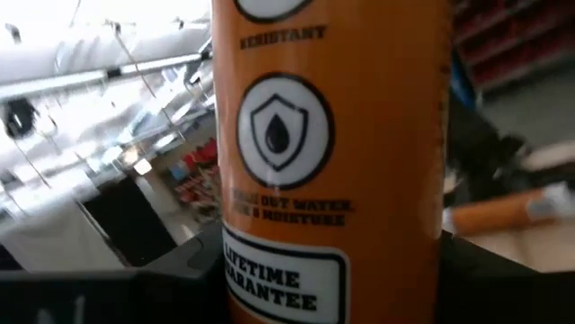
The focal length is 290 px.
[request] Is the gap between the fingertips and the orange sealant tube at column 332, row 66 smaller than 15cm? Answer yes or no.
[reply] yes
